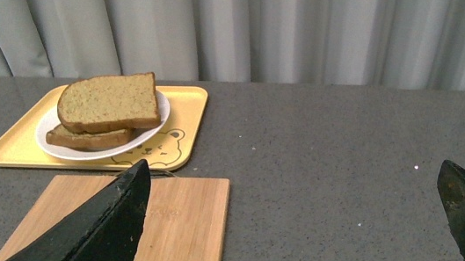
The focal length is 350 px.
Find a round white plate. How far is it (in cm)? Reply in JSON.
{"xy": [49, 121], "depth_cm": 56.0}
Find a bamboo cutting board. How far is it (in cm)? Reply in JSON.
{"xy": [180, 246], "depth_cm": 37.2}
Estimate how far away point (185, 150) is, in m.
0.534
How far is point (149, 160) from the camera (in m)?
0.516
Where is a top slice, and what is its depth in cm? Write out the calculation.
Pixel: (100, 104)
Edges: (57, 108), (157, 99)
Apparent size = √((157 - 57)² + (108 - 99)²) = 100 px
Real size ≈ 14.4 cm
Depth = focal length · real size / apparent size = 350 · 14.4 / 100 = 50.4 cm
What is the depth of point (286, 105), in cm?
65.6
